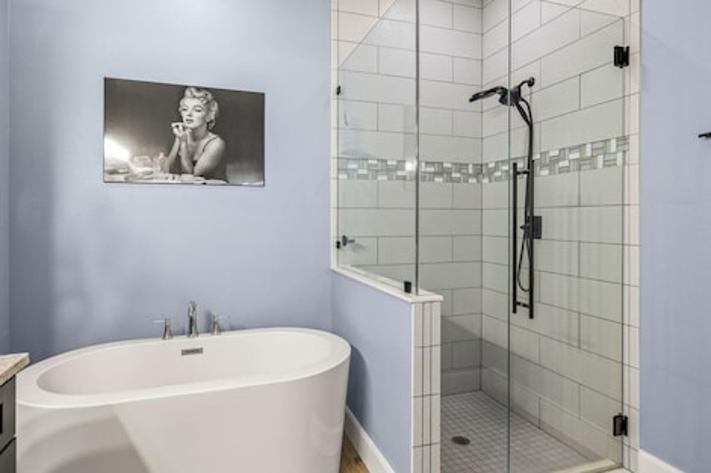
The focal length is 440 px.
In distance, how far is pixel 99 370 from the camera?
217cm

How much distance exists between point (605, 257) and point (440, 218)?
85 cm

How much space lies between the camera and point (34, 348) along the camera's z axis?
229 cm

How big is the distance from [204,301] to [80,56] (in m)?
1.46

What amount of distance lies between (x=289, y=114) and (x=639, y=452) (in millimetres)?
2503

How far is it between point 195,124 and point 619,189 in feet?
7.27

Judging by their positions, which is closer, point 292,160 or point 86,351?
point 86,351

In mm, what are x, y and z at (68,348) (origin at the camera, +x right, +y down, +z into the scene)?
(-1519, 590, 2342)

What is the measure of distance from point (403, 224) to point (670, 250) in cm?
113

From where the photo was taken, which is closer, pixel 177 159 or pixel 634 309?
pixel 634 309

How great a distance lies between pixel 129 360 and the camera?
225cm

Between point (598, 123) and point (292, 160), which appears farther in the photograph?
point (292, 160)

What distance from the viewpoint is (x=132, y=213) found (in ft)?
7.86

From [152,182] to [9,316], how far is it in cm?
97

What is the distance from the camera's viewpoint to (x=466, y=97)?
2.04 meters

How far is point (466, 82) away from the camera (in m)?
2.05

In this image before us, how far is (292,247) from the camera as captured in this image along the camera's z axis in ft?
8.92

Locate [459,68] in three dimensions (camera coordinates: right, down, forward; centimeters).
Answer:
(48, -78, 204)

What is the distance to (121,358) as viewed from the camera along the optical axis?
223 cm

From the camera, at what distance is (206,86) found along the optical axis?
2.50 m

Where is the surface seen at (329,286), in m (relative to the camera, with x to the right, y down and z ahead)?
(-0.17, 0.31, 2.81)
